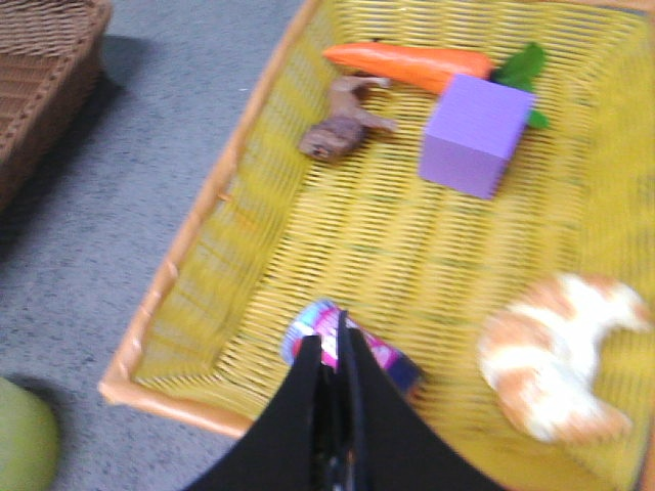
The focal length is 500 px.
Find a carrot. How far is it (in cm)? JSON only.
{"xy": [409, 63], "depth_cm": 41.8}
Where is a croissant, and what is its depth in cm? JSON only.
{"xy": [553, 353], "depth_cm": 27.4}
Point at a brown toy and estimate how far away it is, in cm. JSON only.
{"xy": [340, 125], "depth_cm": 40.4}
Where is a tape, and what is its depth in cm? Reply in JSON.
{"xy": [20, 443], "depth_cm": 29.4}
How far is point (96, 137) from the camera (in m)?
0.480
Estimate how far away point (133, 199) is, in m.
0.435
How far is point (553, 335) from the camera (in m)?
0.279
